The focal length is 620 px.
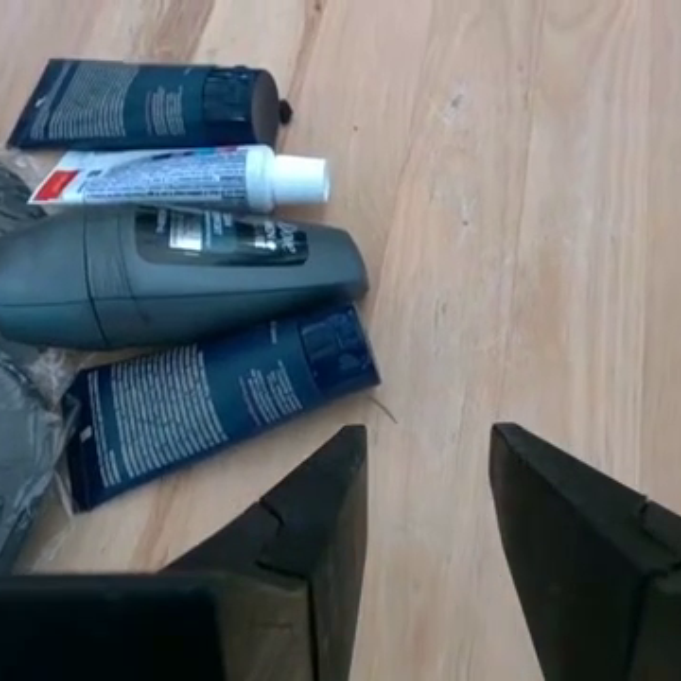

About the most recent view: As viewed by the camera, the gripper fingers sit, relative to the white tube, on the right.
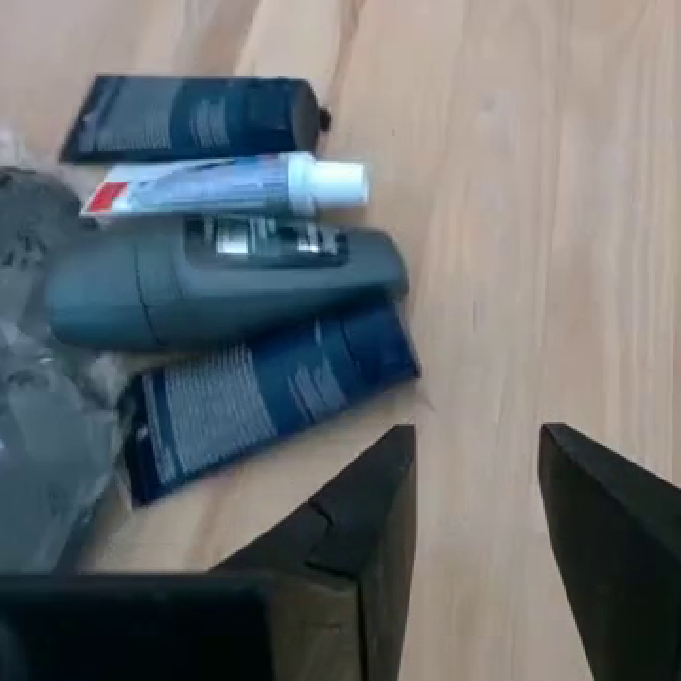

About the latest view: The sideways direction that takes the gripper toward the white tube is left.
